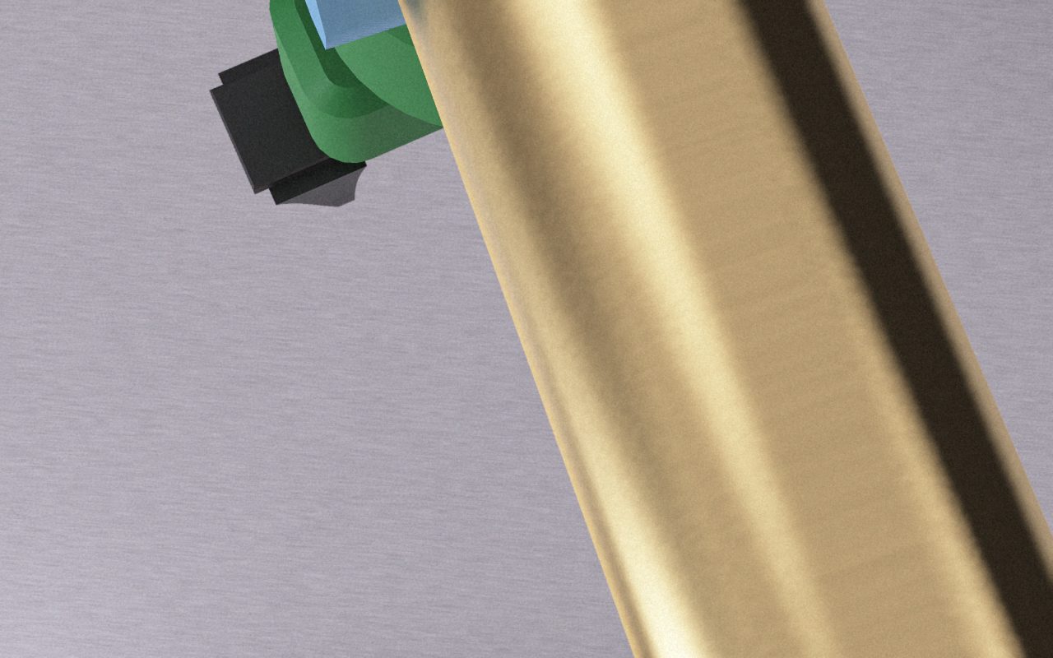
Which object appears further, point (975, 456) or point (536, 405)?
point (536, 405)

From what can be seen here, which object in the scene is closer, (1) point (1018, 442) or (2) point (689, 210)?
(2) point (689, 210)

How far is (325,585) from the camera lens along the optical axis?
1885 millimetres

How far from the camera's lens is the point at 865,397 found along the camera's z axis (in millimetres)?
324

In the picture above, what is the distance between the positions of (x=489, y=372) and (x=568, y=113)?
1.58 meters

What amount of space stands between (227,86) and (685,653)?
0.931ft

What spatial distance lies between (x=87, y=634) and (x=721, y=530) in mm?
1599

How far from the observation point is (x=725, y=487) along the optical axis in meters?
0.32

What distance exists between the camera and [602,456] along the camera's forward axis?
0.34 metres

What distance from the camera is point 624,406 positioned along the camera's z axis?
1.094ft

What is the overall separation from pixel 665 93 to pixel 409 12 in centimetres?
4.9

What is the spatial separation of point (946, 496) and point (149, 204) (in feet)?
5.44

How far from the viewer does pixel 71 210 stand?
1945 mm

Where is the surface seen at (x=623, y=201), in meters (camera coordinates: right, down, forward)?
(0.012, -0.016, 0.337)

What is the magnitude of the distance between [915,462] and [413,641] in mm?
1571

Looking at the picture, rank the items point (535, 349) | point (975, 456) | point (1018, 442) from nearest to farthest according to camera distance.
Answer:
point (975, 456) → point (535, 349) → point (1018, 442)

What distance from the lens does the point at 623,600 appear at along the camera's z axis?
1.116 ft

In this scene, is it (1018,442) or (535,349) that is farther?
(1018,442)

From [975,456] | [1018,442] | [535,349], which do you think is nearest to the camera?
[975,456]

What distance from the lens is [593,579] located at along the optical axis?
188.6 centimetres

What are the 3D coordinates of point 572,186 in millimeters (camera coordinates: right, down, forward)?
(6, -18, 341)

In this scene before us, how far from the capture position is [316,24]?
1.315 feet

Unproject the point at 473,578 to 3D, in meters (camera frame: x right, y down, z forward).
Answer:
(-0.037, 0.172, 1.886)
